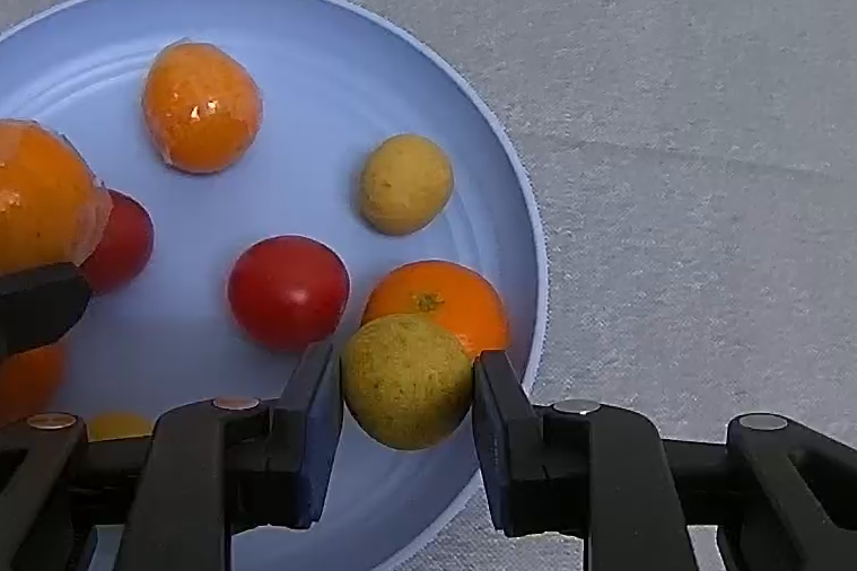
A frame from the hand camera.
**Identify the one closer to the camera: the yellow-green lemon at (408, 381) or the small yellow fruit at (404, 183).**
The yellow-green lemon, I think.

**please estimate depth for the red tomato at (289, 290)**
It's roughly 8.5 in from the lens.

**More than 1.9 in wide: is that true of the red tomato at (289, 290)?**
nope

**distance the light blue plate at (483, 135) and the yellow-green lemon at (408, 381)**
~4.9 in

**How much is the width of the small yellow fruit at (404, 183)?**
Somewhere near 1.2 in.

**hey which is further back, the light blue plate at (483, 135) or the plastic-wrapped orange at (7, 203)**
The light blue plate is further away.

